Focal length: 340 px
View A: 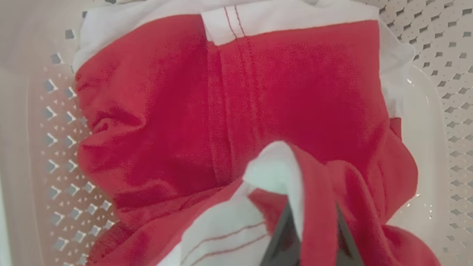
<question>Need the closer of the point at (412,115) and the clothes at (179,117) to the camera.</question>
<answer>clothes at (179,117)</answer>
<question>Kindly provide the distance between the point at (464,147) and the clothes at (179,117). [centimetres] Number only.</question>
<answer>17.0</answer>
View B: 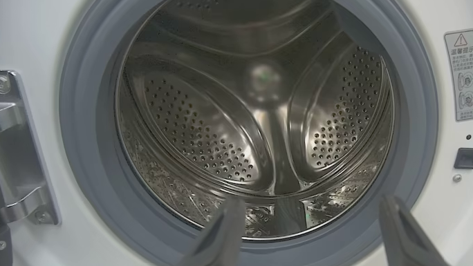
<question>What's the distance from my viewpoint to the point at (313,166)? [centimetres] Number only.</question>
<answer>63.8</answer>
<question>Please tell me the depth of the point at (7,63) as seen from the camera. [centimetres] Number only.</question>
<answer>29.8</answer>
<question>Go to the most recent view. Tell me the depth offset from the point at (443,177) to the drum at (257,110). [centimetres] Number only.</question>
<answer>35.9</answer>
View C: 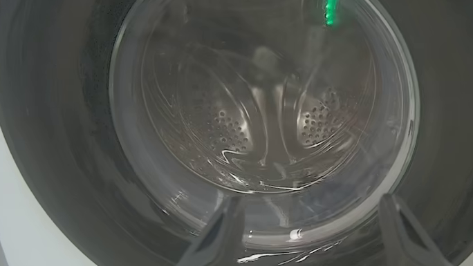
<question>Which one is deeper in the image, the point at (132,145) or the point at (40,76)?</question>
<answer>point at (132,145)</answer>
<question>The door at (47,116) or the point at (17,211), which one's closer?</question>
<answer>door at (47,116)</answer>
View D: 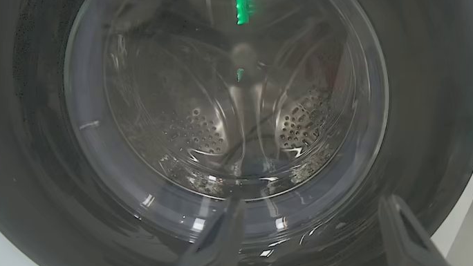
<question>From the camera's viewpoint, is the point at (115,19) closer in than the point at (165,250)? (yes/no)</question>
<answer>Yes.</answer>
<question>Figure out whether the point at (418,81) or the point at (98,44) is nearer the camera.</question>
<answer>point at (418,81)</answer>
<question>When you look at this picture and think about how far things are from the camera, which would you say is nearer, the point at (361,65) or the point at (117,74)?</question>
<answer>point at (361,65)</answer>
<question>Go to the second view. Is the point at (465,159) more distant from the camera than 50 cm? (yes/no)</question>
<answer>No.</answer>
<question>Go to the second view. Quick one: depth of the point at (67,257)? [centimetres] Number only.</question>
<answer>36.3</answer>
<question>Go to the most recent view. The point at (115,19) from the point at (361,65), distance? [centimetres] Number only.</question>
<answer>22.7</answer>
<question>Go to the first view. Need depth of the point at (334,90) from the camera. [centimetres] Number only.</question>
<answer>15.3</answer>
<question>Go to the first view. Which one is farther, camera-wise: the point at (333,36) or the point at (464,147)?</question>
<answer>point at (464,147)</answer>
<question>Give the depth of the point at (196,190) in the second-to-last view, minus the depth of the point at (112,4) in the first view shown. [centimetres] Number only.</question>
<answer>24.2</answer>
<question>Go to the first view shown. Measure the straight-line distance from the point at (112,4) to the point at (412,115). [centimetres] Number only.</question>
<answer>19.9</answer>
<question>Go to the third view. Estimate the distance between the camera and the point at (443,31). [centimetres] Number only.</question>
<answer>27.3</answer>
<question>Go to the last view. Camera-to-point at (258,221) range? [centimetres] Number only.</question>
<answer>40.4</answer>
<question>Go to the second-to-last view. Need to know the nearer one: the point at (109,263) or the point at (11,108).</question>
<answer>point at (11,108)</answer>
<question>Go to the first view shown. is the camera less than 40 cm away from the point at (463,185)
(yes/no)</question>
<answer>Yes.</answer>
